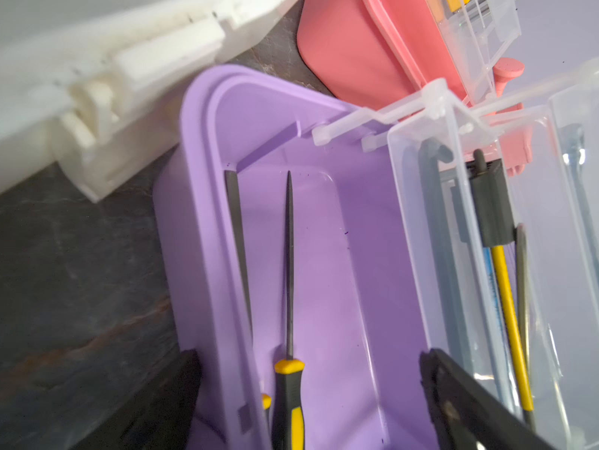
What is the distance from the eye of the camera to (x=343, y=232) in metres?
0.202

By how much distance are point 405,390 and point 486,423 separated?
14.0cm

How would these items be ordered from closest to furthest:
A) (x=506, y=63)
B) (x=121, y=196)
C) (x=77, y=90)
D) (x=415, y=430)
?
(x=77, y=90)
(x=121, y=196)
(x=415, y=430)
(x=506, y=63)

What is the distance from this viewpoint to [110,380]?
0.336ft

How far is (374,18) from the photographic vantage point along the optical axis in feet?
0.555

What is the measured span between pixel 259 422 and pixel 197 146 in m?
0.081

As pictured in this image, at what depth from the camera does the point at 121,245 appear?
0.362 feet

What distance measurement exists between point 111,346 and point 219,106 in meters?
0.099

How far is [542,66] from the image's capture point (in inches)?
19.62

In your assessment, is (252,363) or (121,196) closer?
(252,363)

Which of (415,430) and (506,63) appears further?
(506,63)

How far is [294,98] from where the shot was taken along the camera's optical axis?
4.19 inches

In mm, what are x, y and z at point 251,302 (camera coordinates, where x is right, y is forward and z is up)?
(-27, 146, -42)

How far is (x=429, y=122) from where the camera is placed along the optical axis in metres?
0.108

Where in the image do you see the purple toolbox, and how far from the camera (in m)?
(317,241), 0.184 m

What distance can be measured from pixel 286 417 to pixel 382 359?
87 millimetres

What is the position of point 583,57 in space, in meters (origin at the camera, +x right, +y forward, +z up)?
(0.539, 0.459, 0.297)

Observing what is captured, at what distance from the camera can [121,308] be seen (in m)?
0.108
